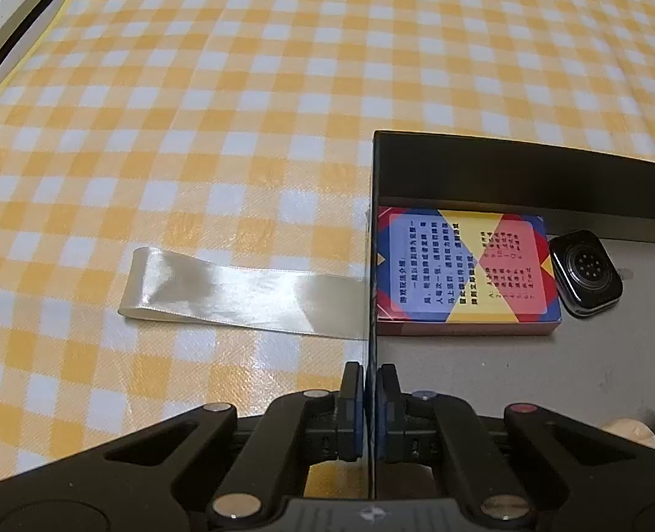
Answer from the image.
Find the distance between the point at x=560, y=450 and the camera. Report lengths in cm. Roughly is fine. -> 7
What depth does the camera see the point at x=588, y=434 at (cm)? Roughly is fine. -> 8
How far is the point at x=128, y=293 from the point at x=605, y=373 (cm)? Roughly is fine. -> 24
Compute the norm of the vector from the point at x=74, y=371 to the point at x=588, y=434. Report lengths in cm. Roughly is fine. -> 21
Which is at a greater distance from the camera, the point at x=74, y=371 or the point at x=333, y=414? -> point at x=74, y=371
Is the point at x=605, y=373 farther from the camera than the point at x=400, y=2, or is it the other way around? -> point at x=400, y=2
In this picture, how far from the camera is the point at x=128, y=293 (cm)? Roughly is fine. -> 20
